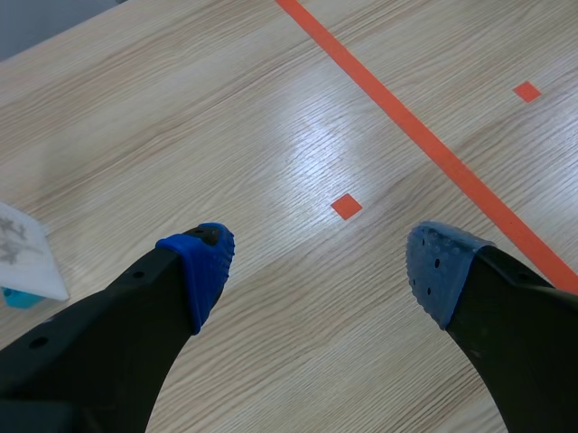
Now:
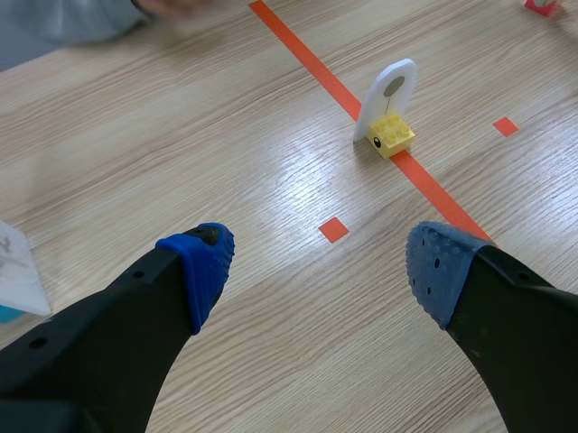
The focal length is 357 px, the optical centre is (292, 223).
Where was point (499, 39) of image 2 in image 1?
out of view
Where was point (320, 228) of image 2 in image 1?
[332, 205]
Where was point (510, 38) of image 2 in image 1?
out of view
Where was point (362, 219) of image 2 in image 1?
[376, 195]
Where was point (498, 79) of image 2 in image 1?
[519, 41]
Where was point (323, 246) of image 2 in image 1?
[336, 223]
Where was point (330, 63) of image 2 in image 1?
[338, 33]
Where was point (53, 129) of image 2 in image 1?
[60, 115]
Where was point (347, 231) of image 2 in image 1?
[360, 207]
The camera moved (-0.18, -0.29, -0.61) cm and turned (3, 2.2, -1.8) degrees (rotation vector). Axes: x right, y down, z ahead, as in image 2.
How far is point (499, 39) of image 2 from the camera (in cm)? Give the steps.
In image 1: out of view, so can't triangulate
Depth by eye: about 39.9 cm
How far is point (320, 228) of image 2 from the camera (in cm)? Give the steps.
In image 1: (332, 205)
Lens distortion: small
Corrected for the turn = (332, 205) rotated by (-3, -2.2, 1.8) degrees = (318, 225)
Parallax in y = 225 - 228 = -3 px, too small to triangulate
Depth by eye: about 31.7 cm
